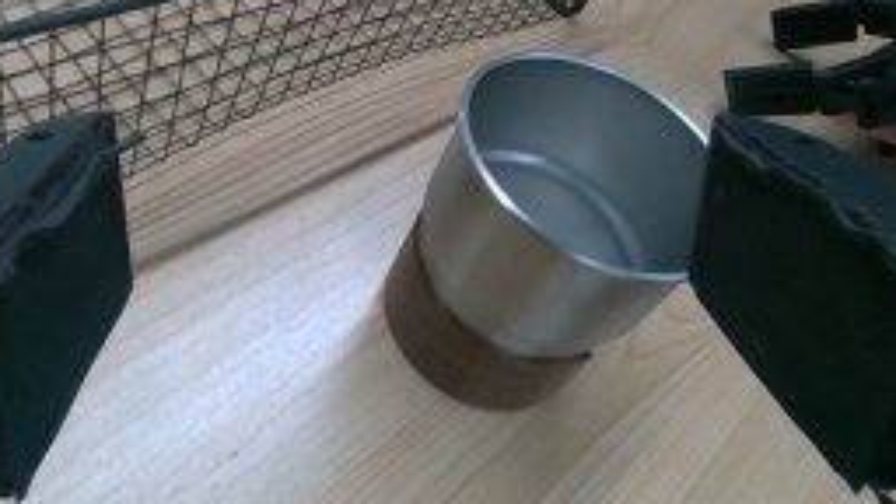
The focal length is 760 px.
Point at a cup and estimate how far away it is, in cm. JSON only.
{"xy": [540, 260], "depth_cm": 17.8}
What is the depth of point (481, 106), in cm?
22.3
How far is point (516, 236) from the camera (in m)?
0.179
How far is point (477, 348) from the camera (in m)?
0.213
